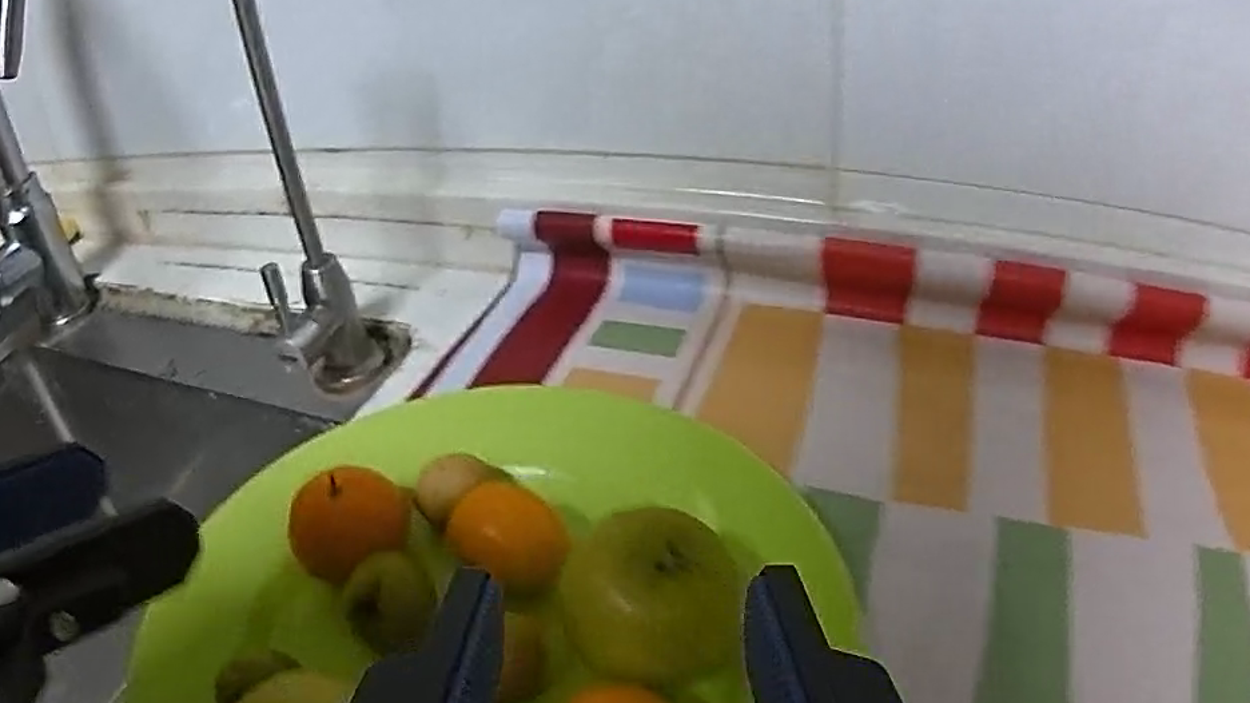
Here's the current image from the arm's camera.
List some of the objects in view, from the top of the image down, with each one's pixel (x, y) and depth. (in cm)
1. orange fruit: [342, 516]; 24.0 cm
2. orange fruit: [502, 528]; 23.9 cm
3. green apple: [651, 595]; 19.8 cm
4. green apple: [389, 599]; 22.8 cm

